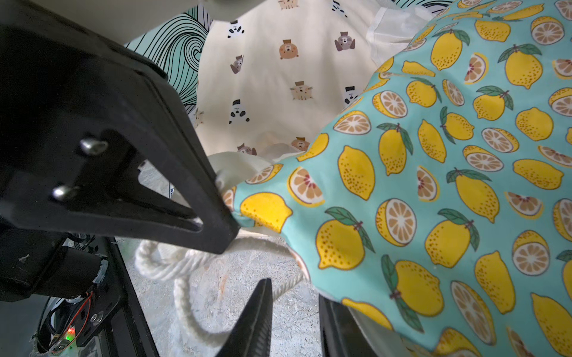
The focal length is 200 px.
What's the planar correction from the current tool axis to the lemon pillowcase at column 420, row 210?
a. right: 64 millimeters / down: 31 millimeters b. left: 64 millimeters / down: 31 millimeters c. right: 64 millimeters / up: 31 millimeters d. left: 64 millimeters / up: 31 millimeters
c
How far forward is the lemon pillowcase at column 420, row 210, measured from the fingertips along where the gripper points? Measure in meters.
0.019 meters
